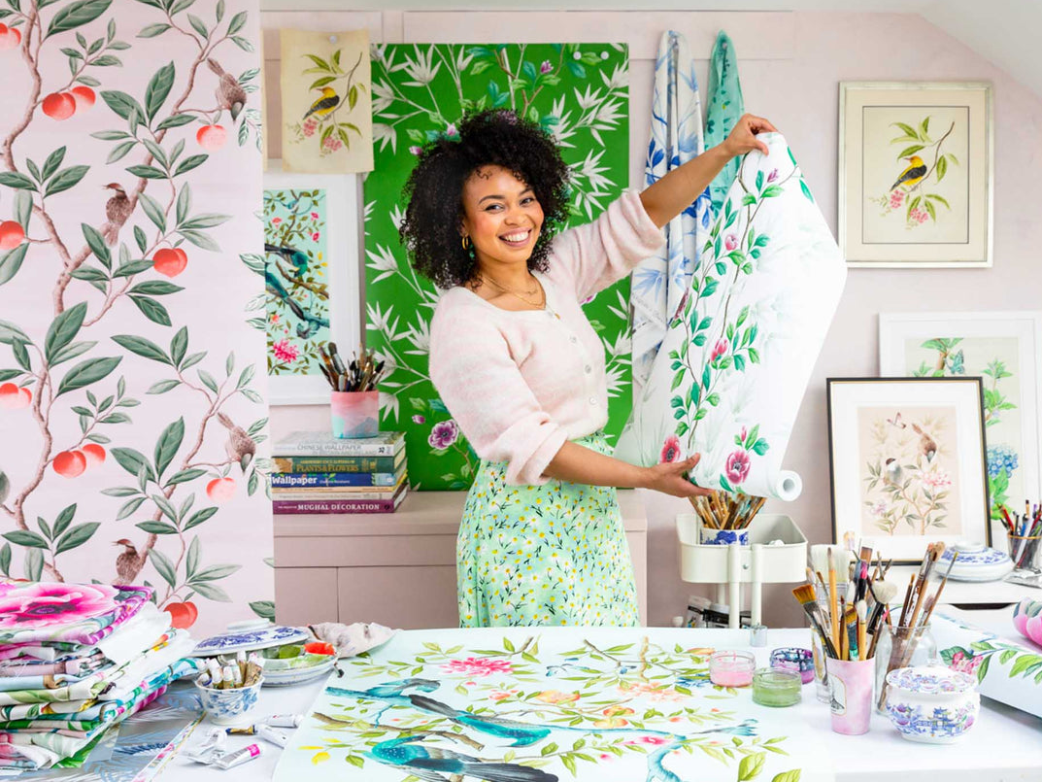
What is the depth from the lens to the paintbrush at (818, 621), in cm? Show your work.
Edges: (800, 585), (839, 658)
Actual span across the view ≈ 12.2 cm
Span in pixels = sqrt((839 - 800)^2 + (658 - 585)^2) = 83 px
Focal length ≈ 930 px
Depth = focal length * actual span / span in pixels = 930 * 12.2 / 83 = 136.7 cm
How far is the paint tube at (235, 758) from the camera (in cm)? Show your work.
Edges: (214, 767), (261, 748)
Actual span across the view ≈ 6.9 cm
Span in pixels = sqrt((261 - 214)^2 + (767 - 748)^2) = 51 px
Depth = focal length * actual span / span in pixels = 930 * 6.9 / 51 = 125.8 cm
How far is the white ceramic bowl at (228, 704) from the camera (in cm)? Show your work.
Edges: (195, 684), (262, 684)
Actual span across the view ≈ 9.7 cm
Span in pixels = 262 - 195 = 67 px
Depth = focal length * actual span / span in pixels = 930 * 9.7 / 67 = 134.6 cm
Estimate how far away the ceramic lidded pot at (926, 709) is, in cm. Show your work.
Edges: (884, 704), (979, 704)
Actual span across the view ≈ 12.8 cm
Span in pixels = 979 - 884 = 95 px
Depth = focal length * actual span / span in pixels = 930 * 12.8 / 95 = 125.3 cm
